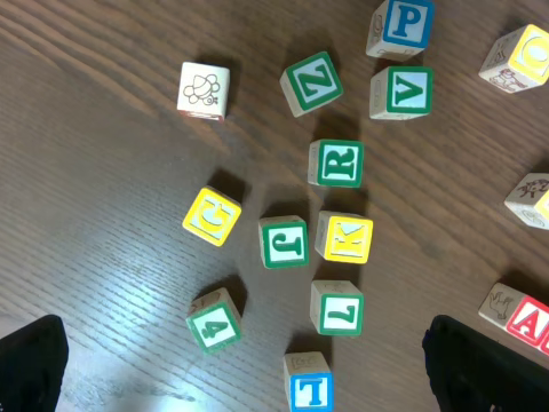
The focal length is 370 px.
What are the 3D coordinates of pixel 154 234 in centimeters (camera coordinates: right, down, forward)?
(-8.9, 2.1, 26.9)

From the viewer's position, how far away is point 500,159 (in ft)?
0.96

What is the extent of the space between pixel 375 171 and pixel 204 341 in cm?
17.4

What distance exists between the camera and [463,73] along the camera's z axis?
0.928ft

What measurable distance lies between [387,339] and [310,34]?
9.31 inches

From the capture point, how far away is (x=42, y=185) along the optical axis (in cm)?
25.6

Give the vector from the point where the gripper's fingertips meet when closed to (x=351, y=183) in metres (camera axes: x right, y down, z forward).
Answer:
(0.059, -0.049, 0.156)

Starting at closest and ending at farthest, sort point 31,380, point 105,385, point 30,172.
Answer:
point 31,380 < point 30,172 < point 105,385

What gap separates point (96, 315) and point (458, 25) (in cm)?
34.1

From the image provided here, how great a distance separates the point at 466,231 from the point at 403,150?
8.0cm

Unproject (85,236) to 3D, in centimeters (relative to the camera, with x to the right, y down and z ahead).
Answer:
(-14.0, 2.2, 26.3)

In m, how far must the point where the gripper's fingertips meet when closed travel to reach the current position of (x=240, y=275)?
0.19

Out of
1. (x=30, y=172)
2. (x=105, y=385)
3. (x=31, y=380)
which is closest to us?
(x=31, y=380)

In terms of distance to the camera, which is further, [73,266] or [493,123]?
[493,123]

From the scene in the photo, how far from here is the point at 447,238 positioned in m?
0.29

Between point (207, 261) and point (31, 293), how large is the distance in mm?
134

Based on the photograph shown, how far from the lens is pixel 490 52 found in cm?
28.3

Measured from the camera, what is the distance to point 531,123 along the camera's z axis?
29.2cm

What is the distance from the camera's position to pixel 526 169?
296mm

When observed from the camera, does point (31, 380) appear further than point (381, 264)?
No

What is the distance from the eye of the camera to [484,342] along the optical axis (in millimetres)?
80

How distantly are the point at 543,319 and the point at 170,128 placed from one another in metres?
0.30

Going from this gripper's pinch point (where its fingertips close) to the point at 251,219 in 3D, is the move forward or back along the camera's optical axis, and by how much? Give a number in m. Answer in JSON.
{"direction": "forward", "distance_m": 0.181}

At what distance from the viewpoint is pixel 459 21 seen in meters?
0.28

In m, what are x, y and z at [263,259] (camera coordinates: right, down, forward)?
(-0.008, 0.036, 0.255)

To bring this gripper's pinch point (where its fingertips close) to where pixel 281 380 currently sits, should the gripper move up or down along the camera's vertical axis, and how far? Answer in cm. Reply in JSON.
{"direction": "down", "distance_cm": 10.3}
